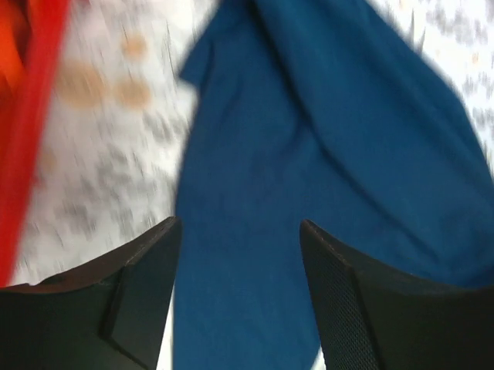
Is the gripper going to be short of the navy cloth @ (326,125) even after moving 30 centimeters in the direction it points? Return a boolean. False
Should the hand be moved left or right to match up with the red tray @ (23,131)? The answer is left.
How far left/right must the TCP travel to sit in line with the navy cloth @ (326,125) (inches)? 3.5 inches right to line up with the navy cloth @ (326,125).
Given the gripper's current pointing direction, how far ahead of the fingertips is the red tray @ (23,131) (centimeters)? 5.2 centimeters.
